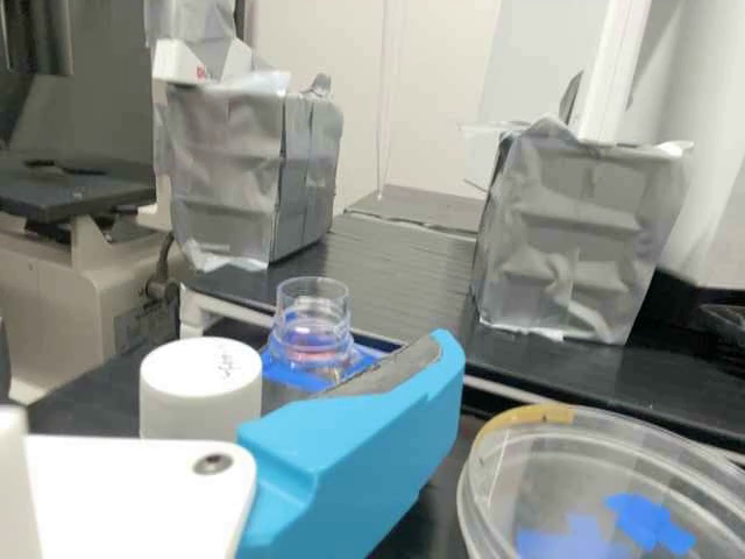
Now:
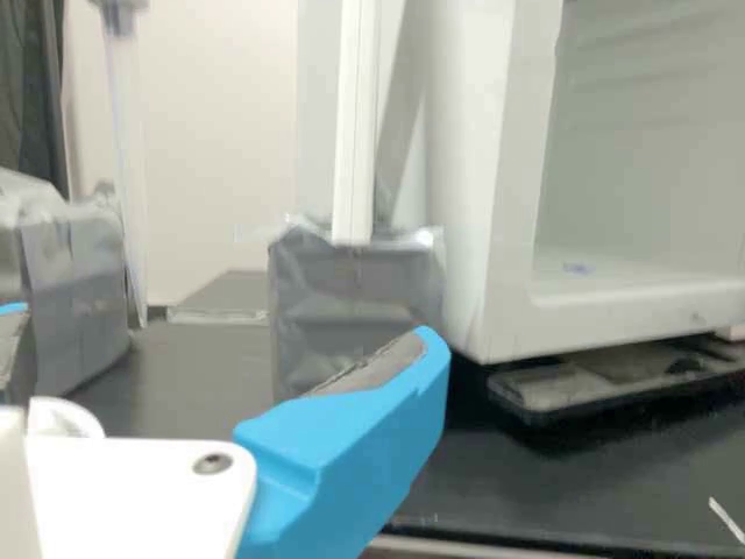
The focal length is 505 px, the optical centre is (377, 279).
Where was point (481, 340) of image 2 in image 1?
[703, 264]
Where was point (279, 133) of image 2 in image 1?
[445, 55]
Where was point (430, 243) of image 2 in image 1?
[678, 154]
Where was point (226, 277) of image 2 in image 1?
[387, 190]
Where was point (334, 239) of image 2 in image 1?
[582, 135]
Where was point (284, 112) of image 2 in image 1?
[454, 33]
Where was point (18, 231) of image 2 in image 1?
[284, 101]
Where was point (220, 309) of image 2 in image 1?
[391, 214]
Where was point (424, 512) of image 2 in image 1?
[638, 401]
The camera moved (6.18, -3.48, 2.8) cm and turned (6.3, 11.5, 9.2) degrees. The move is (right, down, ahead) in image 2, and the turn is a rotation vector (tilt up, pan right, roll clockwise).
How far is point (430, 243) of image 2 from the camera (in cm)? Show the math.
In image 1: (678, 154)
Lens distortion: small
Corrected for the turn = (678, 154) rotated by (-6.3, -11.5, -9.2) degrees = (533, 186)
Shift in x = 533 - 430 = 103 px
Pixels from centre = 533 - 377 = 156 px
Depth = (focal length * move right - pixels from centre * move ahead) / shift = (505 * 6.18 - 156 * 2.8) / 103 = (3120.9 - 436.8) / 103 = 2684.1 / 103 = 26.1 cm
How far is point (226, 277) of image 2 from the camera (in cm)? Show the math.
In image 1: (387, 190)
Lens distortion: small
Corrected for the turn = (387, 190) rotated by (-6.3, -11.5, -9.2) degrees = (275, 253)
Shift in x = 275 - 226 = 49 px
Pixels from centre = 275 - 377 = -102 px
Depth = (focal length * move right - pixels from centre * move ahead) / shift = (505 * 6.18 - (-102) * 2.8) / 49 = (3120.9 - (-285.6)) / 49 = 3406.5 / 49 = 69.5 cm
